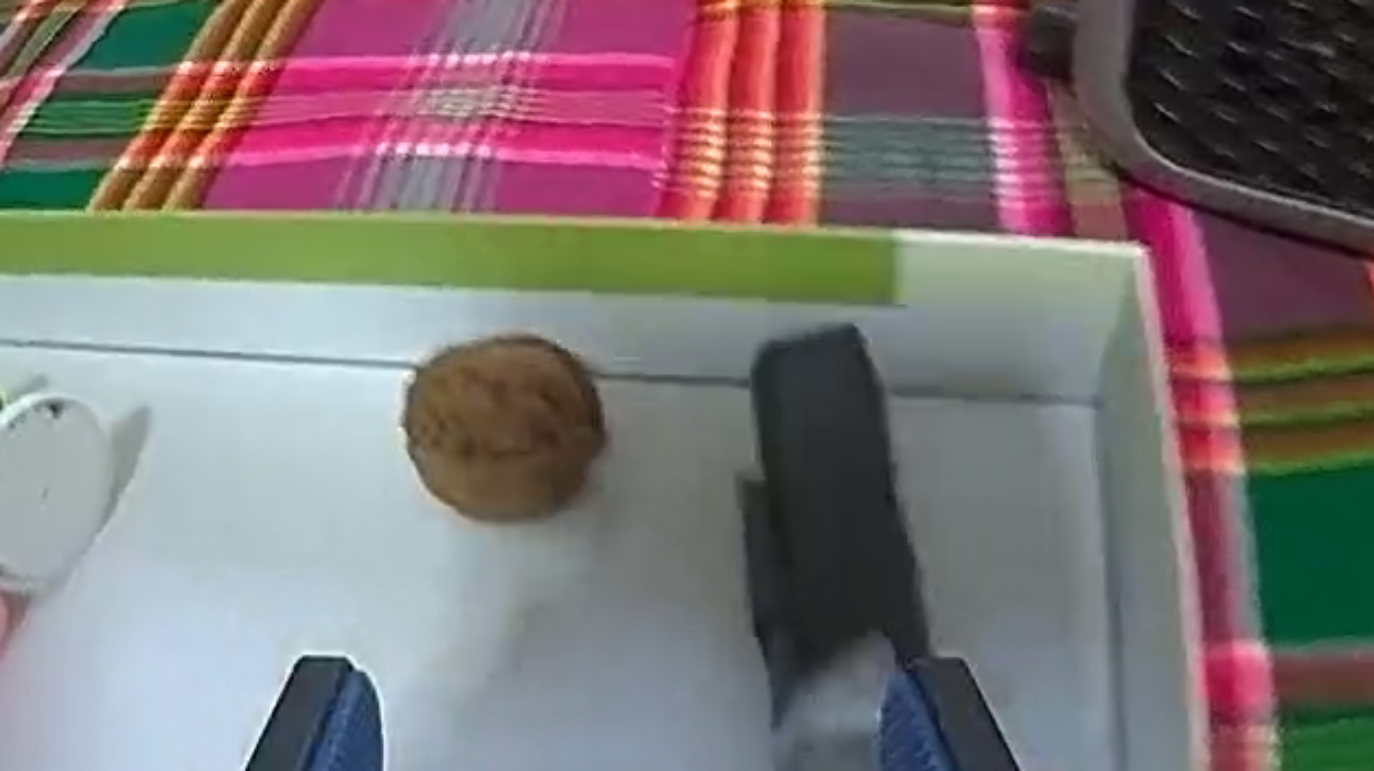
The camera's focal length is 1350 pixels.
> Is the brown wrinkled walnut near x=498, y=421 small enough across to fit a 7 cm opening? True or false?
True
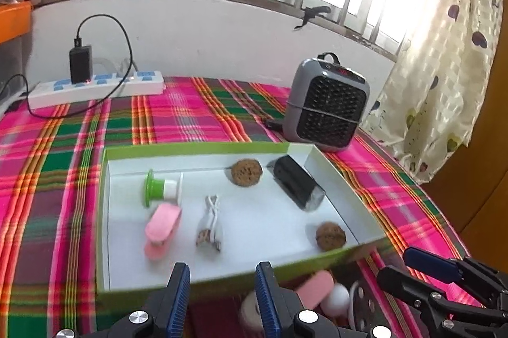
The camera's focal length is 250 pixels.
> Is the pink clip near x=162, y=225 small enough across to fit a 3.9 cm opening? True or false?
True
